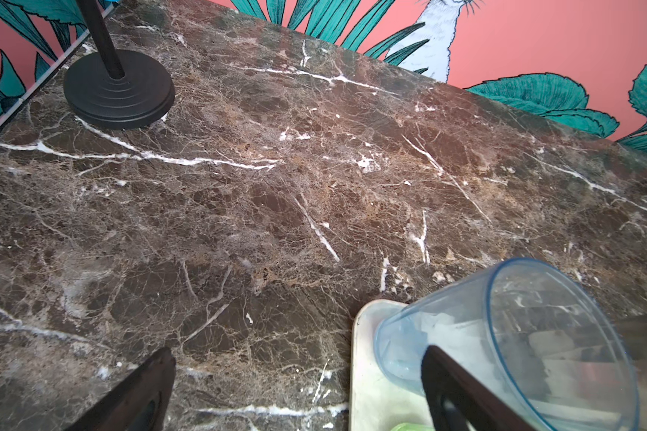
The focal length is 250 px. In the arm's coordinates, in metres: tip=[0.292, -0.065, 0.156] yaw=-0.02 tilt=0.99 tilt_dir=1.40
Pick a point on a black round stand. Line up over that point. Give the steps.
Black round stand: pixel (119, 93)
Spot straight below the gripper: (253, 365)
Error right in the image ≈ -0.172 m
Error up in the image ≈ 0.252 m
Image right, in the arm's axes = (cos(yaw), sin(yaw)) = (cos(-0.02), sin(-0.02)) = (1.000, -0.020)
Image up, in the arm's axes = (-sin(yaw), cos(yaw)) = (0.020, 1.000)
Move = error right × image right + error up × image up = -0.172 × (1.000, -0.020) + 0.252 × (0.020, 1.000) = (-0.167, 0.255) m
Target = tip + move = (0.292, -0.065) + (-0.167, 0.255) = (0.125, 0.190) m
Distance to move = √((-0.167)² + 0.255²) = 0.305 m
Lined up before the move (within 0.02 m)? 0.305 ≥ 0.02, so no
